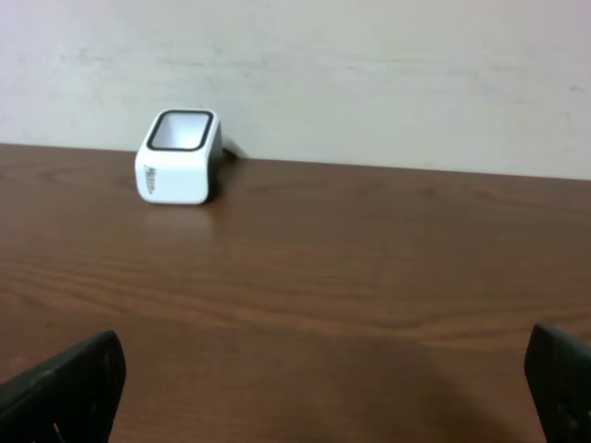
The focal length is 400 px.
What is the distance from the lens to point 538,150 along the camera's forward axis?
532 mm

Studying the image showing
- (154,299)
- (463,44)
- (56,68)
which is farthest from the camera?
(56,68)

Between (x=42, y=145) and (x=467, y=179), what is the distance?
2.189 ft

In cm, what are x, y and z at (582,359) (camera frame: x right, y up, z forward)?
(5.3, -2.6, 7.1)

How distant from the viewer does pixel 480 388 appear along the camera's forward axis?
0.28 meters

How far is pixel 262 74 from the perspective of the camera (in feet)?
1.79

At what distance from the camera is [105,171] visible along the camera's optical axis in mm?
580

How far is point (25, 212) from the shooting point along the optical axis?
485mm

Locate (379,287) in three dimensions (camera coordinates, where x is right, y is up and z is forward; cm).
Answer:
(7.9, -6.1, 36.7)

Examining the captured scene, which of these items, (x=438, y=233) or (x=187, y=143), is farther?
(x=187, y=143)

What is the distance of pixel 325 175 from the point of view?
571mm

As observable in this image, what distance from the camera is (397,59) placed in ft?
1.66

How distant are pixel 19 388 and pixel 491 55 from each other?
559mm

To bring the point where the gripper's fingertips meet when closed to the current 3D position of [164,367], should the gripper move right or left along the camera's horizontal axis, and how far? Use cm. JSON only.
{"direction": "left", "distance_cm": 10.0}

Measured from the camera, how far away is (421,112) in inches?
20.99

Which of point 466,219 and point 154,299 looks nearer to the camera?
point 154,299

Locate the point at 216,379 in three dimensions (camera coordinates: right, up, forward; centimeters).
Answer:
(-5.6, -11.2, 28.6)

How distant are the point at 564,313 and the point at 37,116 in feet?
2.45

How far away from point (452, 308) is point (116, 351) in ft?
1.01

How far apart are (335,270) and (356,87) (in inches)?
10.71

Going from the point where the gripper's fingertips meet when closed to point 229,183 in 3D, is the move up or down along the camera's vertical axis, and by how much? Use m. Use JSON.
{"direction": "up", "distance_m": 0.086}

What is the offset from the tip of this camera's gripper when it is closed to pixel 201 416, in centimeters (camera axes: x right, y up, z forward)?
(-6.6, -9.2, 16.8)

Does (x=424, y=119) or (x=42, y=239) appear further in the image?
(x=424, y=119)

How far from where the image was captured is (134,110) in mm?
605

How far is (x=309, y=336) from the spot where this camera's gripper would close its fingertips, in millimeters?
232

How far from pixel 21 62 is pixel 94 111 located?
0.382ft

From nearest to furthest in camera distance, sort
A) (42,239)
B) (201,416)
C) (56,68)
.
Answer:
(201,416) < (42,239) < (56,68)
